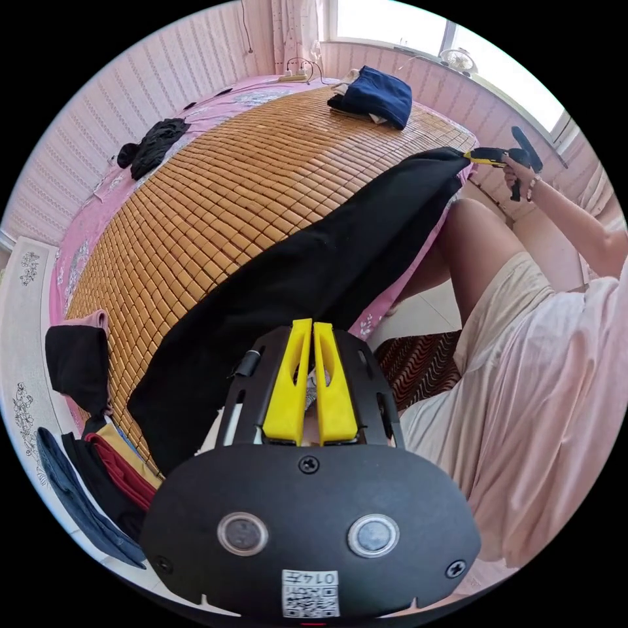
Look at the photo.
depth excess of the point at (238,198) over the point at (372,413) = 28.9 centimetres
the point at (372,413)–the point at (318,211) distance = 37.8 centimetres
relative depth the point at (417,415) wrt the point at (447,428) = 5.2 centimetres
the point at (318,211) depth estimate = 34.1 centimetres
the point at (422,333) depth estimate = 86.5 centimetres
the point at (211,234) camera distance = 33.5 centimetres
spatial distance the point at (447,428) to the point at (422,333) = 76.6 centimetres
